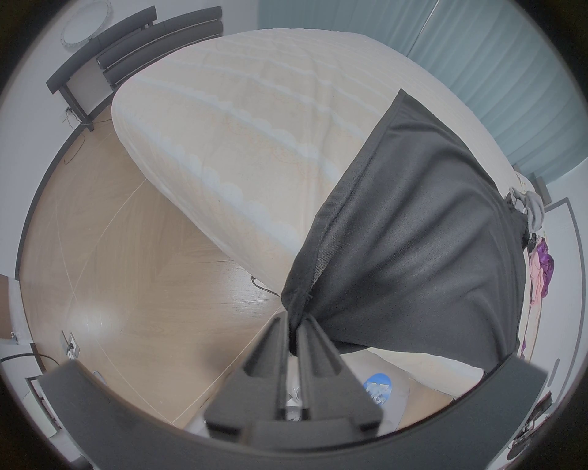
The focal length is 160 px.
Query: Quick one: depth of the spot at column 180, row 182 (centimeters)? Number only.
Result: 14.8
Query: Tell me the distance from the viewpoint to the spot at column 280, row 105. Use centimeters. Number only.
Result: 15.2
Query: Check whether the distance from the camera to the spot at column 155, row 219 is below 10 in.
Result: no
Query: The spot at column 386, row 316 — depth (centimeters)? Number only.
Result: 11.6
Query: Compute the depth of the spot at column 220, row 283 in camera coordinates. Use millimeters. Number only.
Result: 485
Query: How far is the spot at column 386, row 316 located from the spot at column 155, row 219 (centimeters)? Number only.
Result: 73.8
